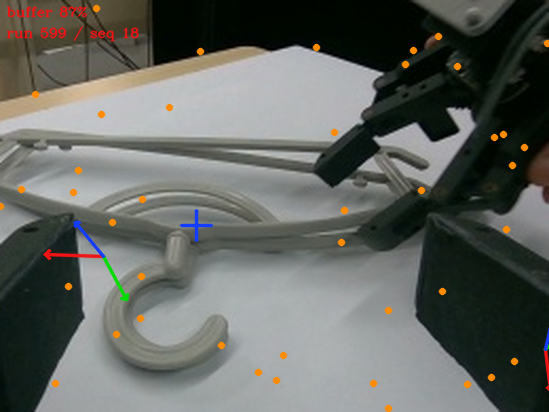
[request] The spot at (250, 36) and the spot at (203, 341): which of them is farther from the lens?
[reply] the spot at (250, 36)
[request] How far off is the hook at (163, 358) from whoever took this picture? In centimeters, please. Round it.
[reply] 21 cm
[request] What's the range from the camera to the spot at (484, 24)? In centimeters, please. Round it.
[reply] 21 cm
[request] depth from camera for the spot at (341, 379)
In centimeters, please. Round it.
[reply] 23 cm
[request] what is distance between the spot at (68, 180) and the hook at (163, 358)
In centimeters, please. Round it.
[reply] 19 cm
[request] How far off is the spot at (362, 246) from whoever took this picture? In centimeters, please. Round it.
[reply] 32 cm
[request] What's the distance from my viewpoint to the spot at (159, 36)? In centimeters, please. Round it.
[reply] 148 cm
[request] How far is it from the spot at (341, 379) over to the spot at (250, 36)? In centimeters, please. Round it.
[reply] 137 cm
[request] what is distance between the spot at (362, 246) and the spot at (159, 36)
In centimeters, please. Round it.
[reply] 137 cm
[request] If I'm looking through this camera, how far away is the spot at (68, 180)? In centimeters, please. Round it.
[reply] 34 cm
